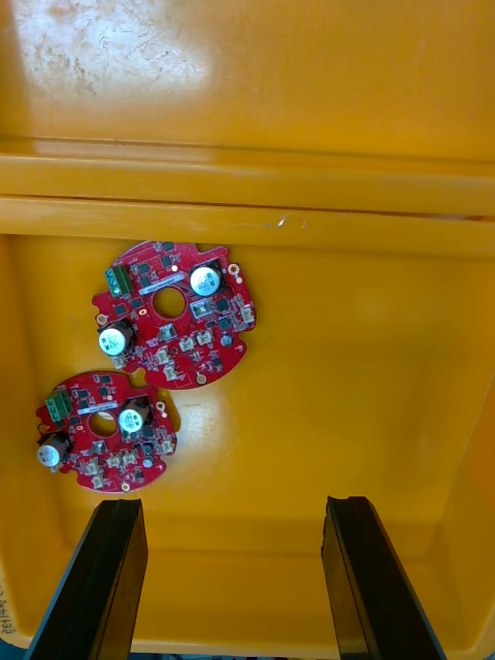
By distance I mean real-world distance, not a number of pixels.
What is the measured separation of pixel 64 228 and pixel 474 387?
26.2 centimetres

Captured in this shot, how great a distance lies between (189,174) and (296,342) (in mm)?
133

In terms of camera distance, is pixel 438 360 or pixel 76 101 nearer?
pixel 76 101

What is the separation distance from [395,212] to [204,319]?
0.12m

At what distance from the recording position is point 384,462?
291 mm

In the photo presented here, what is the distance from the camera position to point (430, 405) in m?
0.27

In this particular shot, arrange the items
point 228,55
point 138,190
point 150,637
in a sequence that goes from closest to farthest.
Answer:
point 138,190 < point 228,55 < point 150,637

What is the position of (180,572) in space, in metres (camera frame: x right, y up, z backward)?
(-0.044, -0.199, -0.316)

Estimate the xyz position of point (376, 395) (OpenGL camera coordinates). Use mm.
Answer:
(93, -50, -269)

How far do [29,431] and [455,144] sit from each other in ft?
1.00

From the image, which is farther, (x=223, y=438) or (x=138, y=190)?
(x=223, y=438)

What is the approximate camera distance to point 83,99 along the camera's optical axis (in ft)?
0.66

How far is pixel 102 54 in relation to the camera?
19.4 cm

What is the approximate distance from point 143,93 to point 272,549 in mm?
335

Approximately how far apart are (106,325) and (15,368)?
0.06 meters

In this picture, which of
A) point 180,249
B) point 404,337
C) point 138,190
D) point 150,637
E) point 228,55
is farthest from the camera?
point 150,637

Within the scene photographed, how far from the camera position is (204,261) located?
0.755 feet

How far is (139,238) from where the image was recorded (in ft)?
0.54

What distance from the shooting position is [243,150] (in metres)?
0.21

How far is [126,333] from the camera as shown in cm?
23.0

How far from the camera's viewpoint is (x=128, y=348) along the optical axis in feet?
0.78

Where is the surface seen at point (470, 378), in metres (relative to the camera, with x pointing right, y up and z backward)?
(0.153, -0.039, -0.263)

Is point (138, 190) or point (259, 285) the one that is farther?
point (259, 285)
